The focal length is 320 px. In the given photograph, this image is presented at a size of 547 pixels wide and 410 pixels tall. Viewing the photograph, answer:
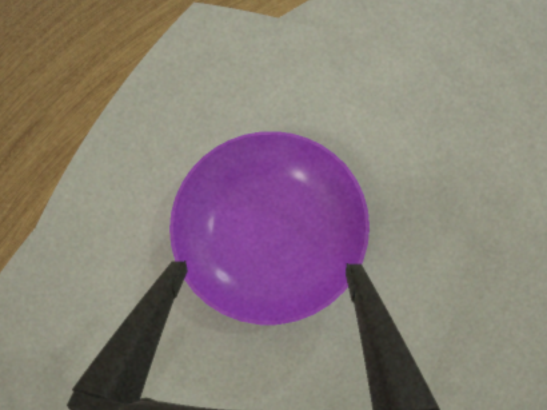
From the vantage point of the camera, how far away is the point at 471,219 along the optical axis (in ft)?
0.817

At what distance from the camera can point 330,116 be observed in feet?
0.939

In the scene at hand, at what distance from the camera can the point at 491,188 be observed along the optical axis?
0.258 metres

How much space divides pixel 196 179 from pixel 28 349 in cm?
24.3

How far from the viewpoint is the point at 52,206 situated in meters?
0.269

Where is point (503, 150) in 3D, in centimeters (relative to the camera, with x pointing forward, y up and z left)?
(27.1, 5.8, -24.5)

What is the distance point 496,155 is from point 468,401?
24.1 centimetres

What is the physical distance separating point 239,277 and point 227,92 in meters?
0.179

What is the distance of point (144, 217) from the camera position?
0.261 meters

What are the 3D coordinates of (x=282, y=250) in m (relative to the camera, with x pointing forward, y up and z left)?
(0.244, -0.035, -0.007)

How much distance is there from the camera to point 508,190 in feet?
0.842

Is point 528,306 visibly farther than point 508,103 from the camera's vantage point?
No

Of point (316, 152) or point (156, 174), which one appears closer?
point (316, 152)

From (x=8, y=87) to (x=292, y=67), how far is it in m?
1.762

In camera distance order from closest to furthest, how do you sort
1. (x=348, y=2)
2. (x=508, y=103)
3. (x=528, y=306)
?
(x=528, y=306) → (x=508, y=103) → (x=348, y=2)

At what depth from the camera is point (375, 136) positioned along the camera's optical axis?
0.278m

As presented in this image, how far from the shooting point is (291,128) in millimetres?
283

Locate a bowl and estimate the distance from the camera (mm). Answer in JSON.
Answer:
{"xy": [268, 227], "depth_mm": 250}
